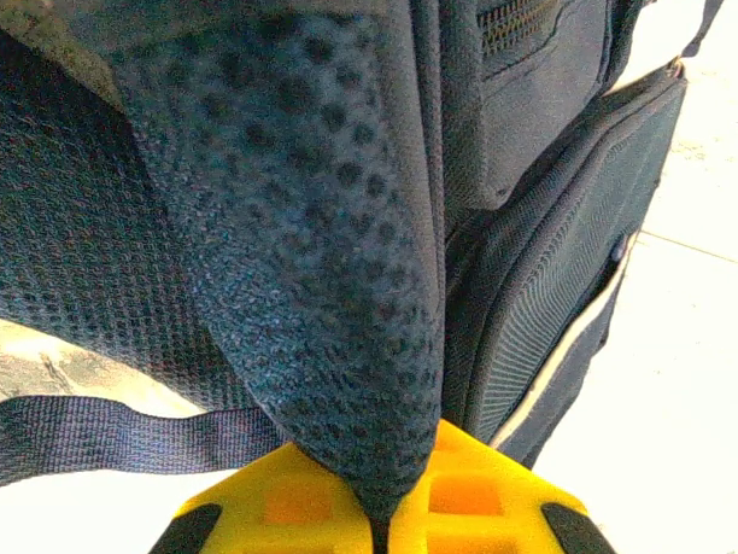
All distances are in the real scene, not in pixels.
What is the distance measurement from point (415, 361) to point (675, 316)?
770mm

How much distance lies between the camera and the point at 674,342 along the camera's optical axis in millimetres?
674

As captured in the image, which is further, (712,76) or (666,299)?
(666,299)

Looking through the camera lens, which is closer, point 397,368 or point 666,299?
point 397,368

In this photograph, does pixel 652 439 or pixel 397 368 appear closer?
pixel 397 368

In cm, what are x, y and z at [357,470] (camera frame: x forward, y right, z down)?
(7.0, -0.2, 2.8)

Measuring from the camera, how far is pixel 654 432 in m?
0.634

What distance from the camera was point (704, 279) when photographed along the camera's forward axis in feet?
2.289

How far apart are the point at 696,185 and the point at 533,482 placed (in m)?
0.699

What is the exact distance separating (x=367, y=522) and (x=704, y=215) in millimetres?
765

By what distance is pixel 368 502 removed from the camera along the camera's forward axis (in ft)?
0.204

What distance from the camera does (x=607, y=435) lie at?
653mm

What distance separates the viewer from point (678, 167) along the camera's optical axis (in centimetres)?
60.7

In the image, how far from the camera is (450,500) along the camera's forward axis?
2.78 inches

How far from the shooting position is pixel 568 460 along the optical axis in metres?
0.656

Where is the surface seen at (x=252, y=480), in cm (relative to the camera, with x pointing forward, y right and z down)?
(6.9, -1.7, 3.0)
